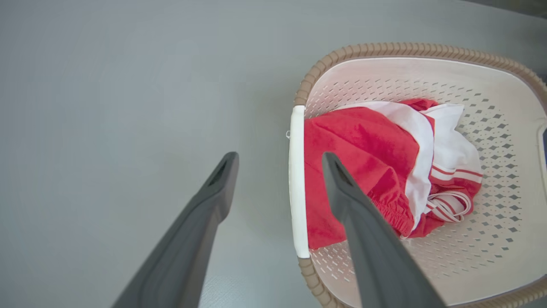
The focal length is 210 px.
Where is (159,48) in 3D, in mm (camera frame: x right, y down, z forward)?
(-165, -144, 301)

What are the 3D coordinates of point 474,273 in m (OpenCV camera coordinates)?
(0.199, 0.125, 0.190)

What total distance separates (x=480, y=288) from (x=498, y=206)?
0.384ft

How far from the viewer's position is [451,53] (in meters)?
0.19

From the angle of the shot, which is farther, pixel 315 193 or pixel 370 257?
pixel 315 193

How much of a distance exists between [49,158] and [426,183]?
491 millimetres

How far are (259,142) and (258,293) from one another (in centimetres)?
21.1

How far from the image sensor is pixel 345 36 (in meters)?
0.33

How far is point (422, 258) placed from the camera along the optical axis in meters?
0.23

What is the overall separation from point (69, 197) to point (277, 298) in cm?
31.5

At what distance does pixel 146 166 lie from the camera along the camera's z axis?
0.28 metres

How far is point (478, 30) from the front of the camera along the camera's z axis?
1.198ft

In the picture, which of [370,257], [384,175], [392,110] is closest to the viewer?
[370,257]

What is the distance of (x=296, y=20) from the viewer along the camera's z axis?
32.8 centimetres

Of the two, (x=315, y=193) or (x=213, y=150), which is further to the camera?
(x=213, y=150)

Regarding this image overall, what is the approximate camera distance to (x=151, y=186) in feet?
0.93

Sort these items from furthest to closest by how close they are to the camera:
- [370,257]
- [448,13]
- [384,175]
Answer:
[448,13] > [384,175] > [370,257]

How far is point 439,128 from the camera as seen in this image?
0.27m

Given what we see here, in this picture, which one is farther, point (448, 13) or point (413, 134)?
point (448, 13)

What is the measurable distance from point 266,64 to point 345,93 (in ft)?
0.43

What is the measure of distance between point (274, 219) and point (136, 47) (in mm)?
320

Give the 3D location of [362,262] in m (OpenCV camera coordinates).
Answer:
(0.029, 0.037, 0.064)

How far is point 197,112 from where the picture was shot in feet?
0.98
